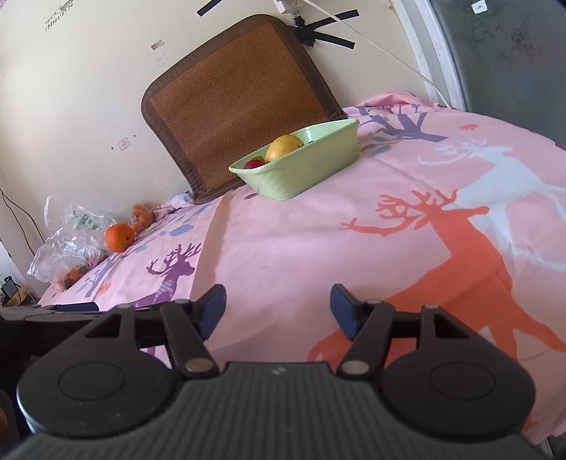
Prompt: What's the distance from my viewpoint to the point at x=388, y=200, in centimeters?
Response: Approx. 22.4 cm

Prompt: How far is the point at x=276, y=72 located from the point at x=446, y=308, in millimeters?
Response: Approx. 535 mm

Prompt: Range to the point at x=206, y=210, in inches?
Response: Approx. 17.9 in

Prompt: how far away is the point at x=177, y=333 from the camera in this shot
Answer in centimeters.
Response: Approx. 7.0 cm

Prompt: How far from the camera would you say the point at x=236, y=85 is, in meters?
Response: Approx. 0.506 m

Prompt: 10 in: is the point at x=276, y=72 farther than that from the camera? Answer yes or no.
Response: Yes

